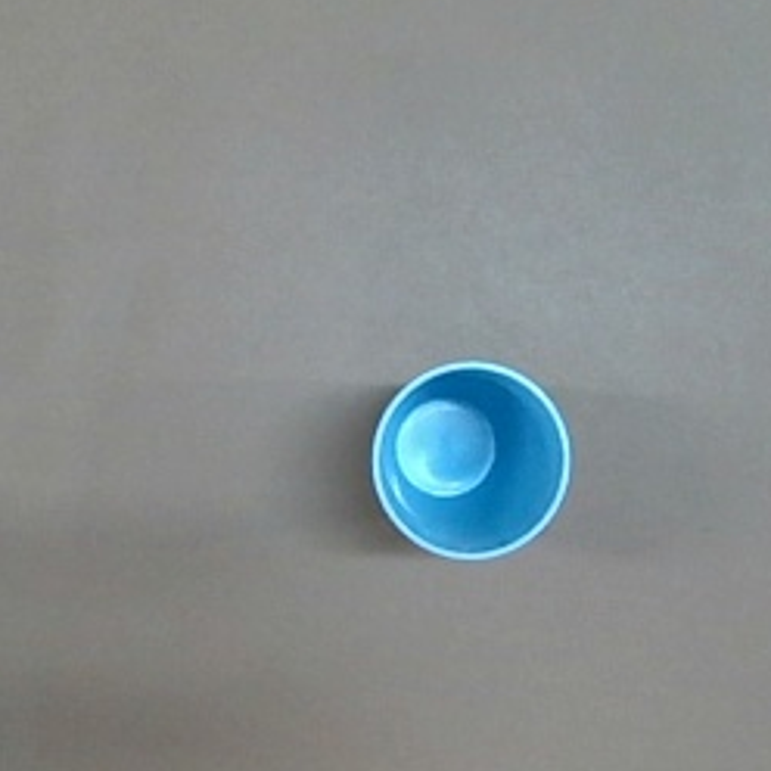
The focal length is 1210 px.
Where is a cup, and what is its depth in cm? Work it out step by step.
Pixel: (470, 446)
Opposite edges: (472, 362), (472, 558)
Apparent size = 558 - 362 = 196 px
Physical size ~ 8.8 cm
Depth = focal length * physical size / apparent size = 1210 * 8.8 / 196 = 54.3 cm
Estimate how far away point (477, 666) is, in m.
0.598
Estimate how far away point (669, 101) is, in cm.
55.9
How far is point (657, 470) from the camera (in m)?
0.583
